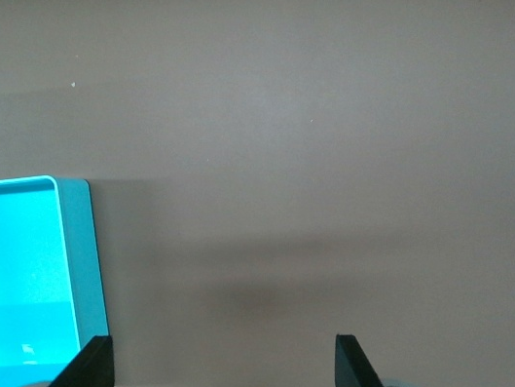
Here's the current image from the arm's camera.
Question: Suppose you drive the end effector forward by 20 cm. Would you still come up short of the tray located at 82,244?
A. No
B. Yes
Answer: B

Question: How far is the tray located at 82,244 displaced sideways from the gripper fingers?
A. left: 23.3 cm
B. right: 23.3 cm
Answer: A

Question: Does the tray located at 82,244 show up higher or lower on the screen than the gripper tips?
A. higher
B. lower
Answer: A

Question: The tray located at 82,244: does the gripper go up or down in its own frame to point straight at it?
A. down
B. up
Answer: A

